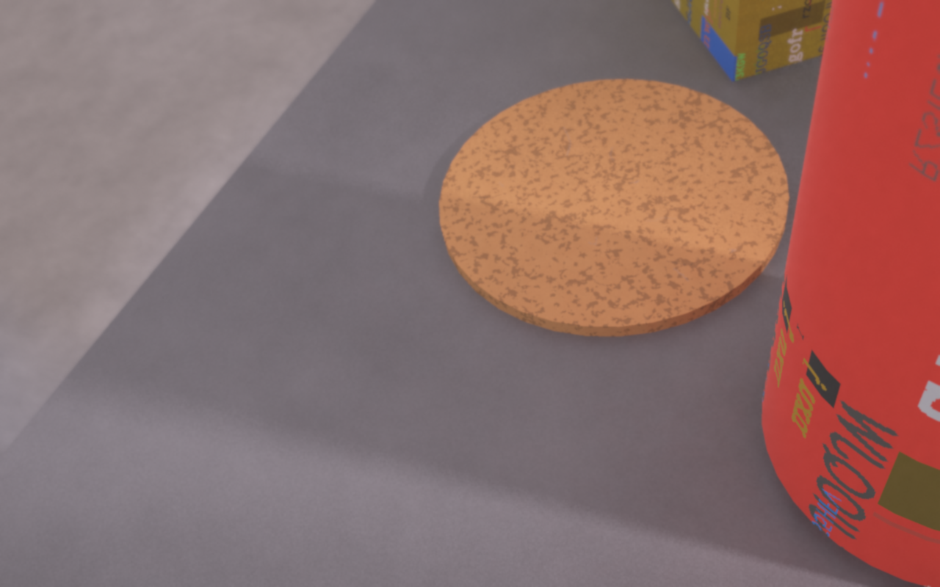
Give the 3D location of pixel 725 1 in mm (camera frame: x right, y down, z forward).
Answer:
(73, -83, 268)

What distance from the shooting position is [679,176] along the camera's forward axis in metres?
0.26

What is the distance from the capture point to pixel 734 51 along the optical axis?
0.895 feet

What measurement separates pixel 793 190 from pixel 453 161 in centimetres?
9.4

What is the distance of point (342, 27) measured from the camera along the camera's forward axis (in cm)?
154.8

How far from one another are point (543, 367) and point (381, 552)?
5.8 centimetres

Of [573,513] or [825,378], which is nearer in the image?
[825,378]

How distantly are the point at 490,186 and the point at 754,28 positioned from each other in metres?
0.09

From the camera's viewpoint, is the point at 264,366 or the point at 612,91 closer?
the point at 264,366

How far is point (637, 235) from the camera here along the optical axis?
0.24 meters

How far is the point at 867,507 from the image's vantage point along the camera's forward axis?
16.7cm

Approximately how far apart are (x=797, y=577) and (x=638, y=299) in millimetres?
74

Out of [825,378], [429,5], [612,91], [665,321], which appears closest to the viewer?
[825,378]

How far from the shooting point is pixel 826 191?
13.6cm

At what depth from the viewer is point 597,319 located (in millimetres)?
228

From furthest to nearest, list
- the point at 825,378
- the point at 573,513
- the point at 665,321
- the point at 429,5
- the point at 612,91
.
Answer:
1. the point at 429,5
2. the point at 612,91
3. the point at 665,321
4. the point at 573,513
5. the point at 825,378

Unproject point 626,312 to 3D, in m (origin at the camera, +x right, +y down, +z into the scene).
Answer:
(0.038, 0.005, 0.229)

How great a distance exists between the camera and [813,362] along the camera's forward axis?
0.16 meters

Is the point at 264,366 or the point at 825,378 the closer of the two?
the point at 825,378

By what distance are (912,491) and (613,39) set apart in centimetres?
18.8

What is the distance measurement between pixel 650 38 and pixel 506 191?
0.08 metres

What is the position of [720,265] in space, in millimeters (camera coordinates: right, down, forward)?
(62, -7, 233)

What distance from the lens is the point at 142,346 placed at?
0.819ft
